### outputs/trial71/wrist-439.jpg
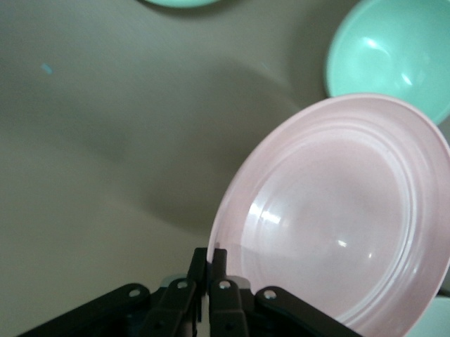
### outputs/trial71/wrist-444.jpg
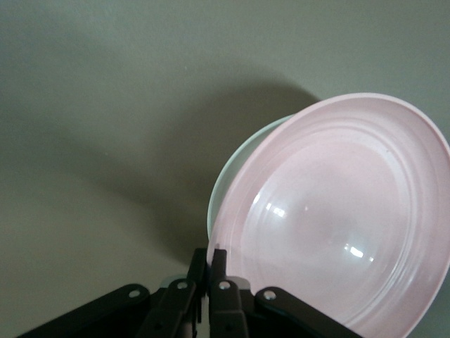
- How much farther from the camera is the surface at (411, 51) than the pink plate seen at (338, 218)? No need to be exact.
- 7 cm
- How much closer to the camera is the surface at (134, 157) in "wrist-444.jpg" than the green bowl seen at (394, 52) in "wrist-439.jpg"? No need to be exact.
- 4 cm
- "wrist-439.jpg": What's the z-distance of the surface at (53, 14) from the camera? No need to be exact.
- 28 cm
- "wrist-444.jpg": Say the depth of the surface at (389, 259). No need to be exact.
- 19 cm
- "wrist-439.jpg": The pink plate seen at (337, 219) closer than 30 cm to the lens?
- Yes
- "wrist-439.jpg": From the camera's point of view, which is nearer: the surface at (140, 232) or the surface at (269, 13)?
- The surface at (269, 13)
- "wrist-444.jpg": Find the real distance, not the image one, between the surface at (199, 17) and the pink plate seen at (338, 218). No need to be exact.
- 18 cm
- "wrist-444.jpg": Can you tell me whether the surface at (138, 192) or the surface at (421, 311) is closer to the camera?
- The surface at (421, 311)
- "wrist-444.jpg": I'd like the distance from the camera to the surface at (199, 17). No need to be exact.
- 22 cm
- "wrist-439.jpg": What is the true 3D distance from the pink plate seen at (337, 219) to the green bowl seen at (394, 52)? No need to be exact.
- 22 cm
